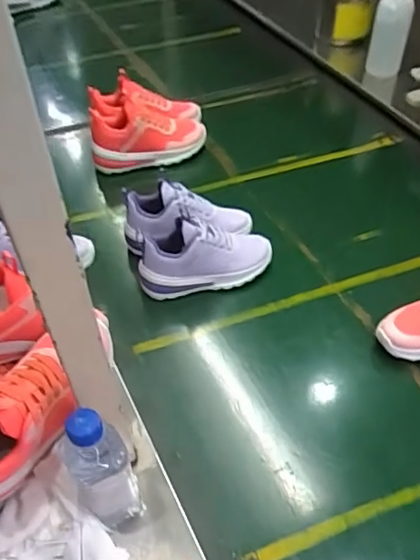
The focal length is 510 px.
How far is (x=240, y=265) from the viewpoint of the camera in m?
0.824

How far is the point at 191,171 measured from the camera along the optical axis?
1.106 m

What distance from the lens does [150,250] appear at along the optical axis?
781 mm

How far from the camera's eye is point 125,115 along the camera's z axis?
1.031m

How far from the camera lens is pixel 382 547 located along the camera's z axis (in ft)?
1.659

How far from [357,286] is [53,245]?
597 millimetres

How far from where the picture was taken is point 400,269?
0.860 m

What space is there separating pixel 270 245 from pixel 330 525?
45.7cm

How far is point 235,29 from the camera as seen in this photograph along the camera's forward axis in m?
1.468

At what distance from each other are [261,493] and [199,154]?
72.7cm

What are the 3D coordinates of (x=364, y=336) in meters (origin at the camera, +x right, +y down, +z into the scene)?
(0.224, 0.086, 0.736)

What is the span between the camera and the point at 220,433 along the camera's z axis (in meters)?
0.619

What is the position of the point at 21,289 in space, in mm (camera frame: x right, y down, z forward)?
(-197, 15, 545)

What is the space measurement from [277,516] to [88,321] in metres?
0.321

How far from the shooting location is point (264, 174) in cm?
109.5

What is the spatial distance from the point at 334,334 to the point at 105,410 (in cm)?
38.7

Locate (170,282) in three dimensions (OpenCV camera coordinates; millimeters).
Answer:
(-59, 12, 798)
